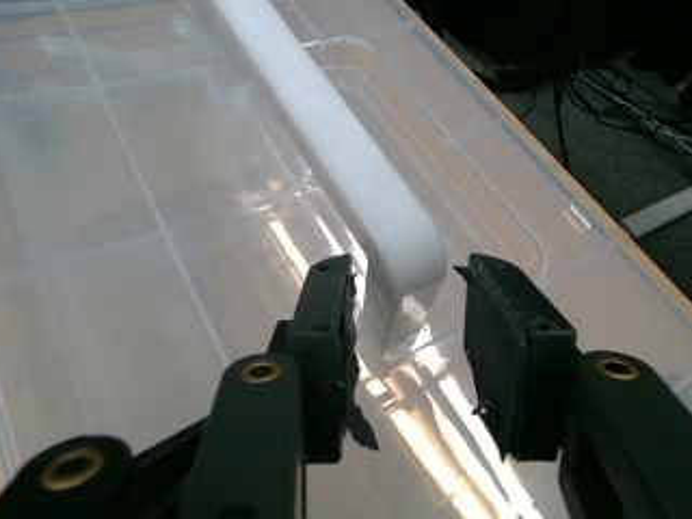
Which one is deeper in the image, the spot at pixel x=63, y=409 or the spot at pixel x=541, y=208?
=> spot at pixel x=541, y=208
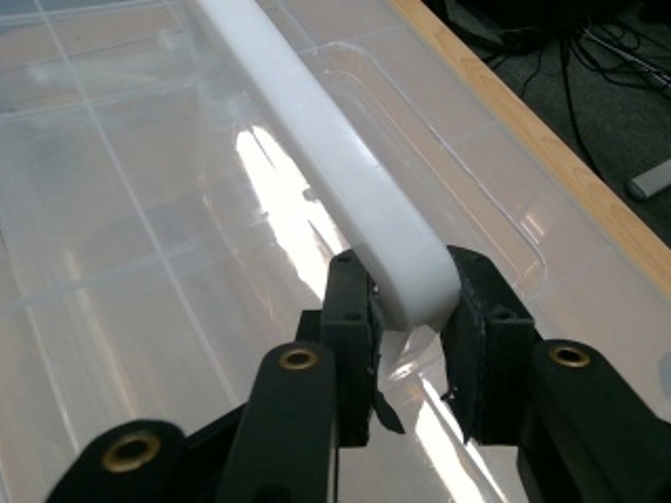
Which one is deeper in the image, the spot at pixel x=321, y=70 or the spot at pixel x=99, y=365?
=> spot at pixel x=321, y=70
